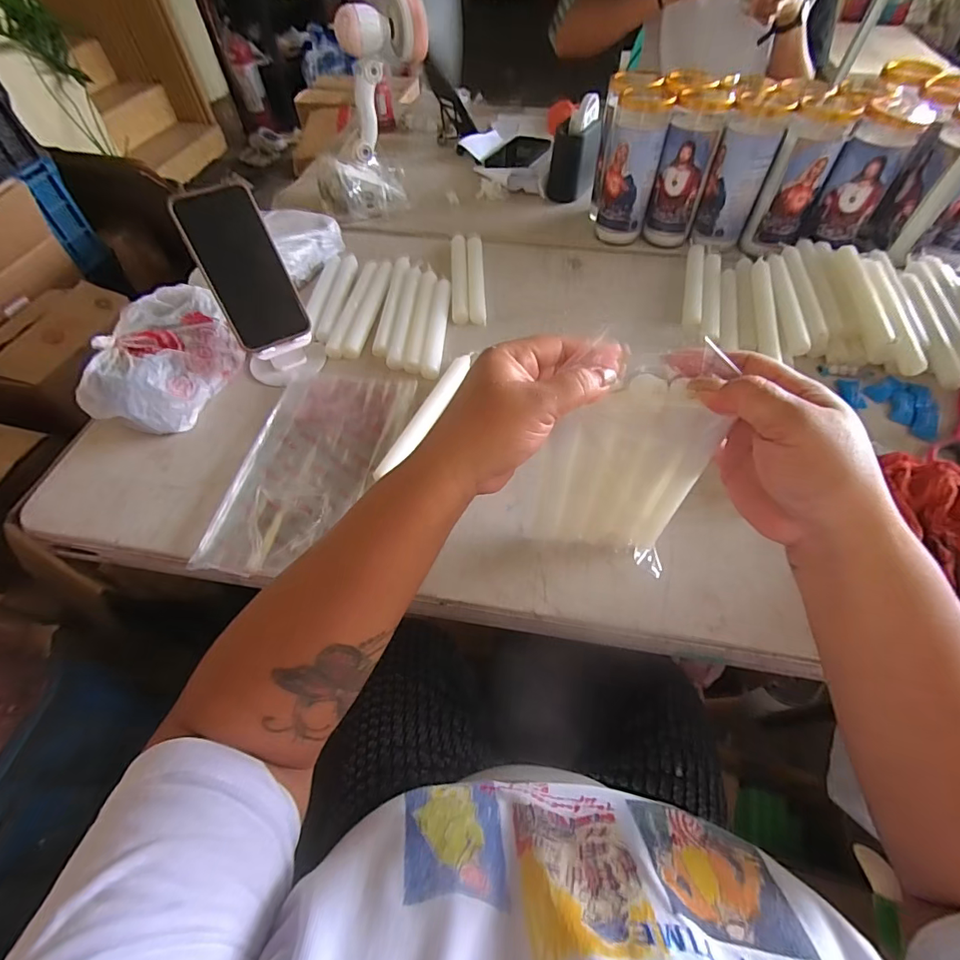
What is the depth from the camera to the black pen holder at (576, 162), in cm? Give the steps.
Edges: (568, 122), (553, 203)
Physical size parallel to the image plane ≈ 14.3 cm
Apparent size = √((568 − 553)² + (203 − 122)²) = 82 px
Focal length ≈ 460 px
Distance = focal length × physical size ÷ apparent size = 460 × 14.3 ÷ 82 = 80.2 cm
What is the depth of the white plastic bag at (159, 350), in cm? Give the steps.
Edges: (199, 286), (94, 419)
Physical size parallel to the image plane ≈ 19.4 cm
Apparent size = √((199 − 94)² + (419 − 286)²) = 169 px
Distance = focal length × physical size ÷ apparent size = 460 × 19.4 ÷ 169 = 52.8 cm
